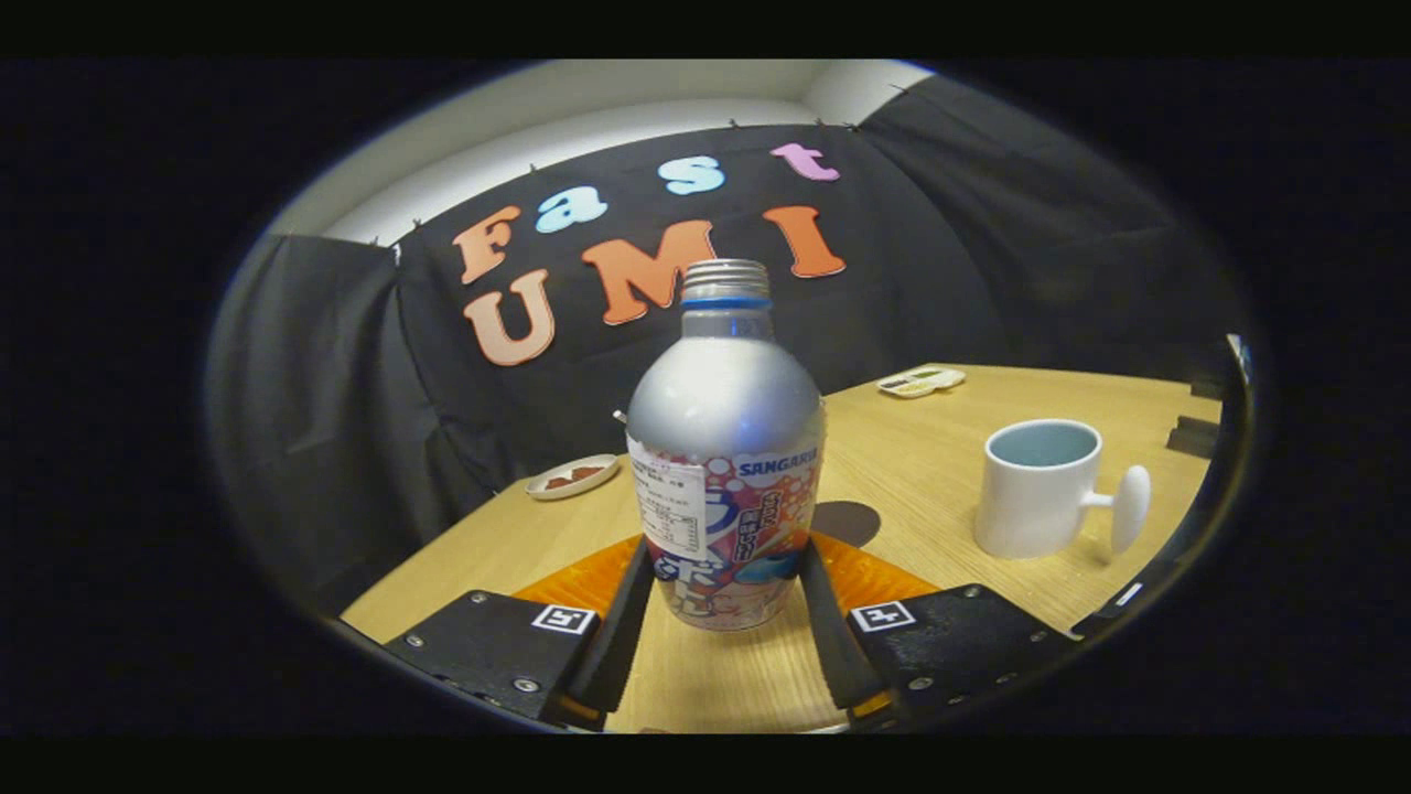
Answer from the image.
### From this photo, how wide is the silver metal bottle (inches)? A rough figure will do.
The silver metal bottle: about 2 inches.

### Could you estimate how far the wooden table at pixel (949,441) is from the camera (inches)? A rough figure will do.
The camera is 13 inches from the wooden table.

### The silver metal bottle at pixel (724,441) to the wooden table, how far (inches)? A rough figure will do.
Looks like 13 inches.

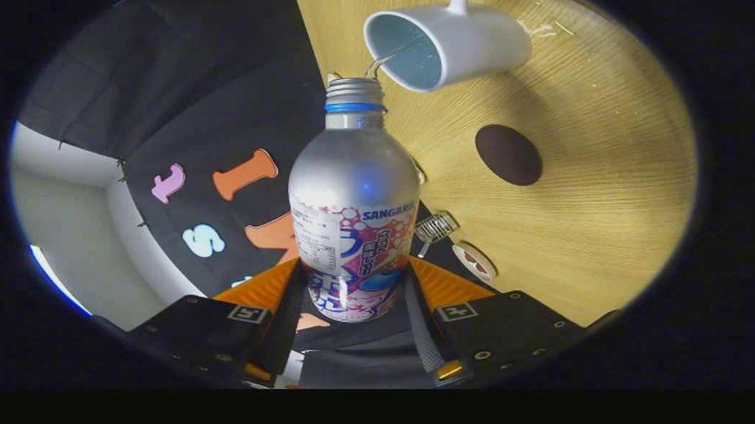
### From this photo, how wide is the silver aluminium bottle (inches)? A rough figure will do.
The silver aluminium bottle: about 2 inches.

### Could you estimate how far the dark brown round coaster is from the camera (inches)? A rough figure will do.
The camera is 7 inches from the dark brown round coaster.

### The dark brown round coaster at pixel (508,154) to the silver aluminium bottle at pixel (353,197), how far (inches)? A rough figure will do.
Looks like 7 inches.

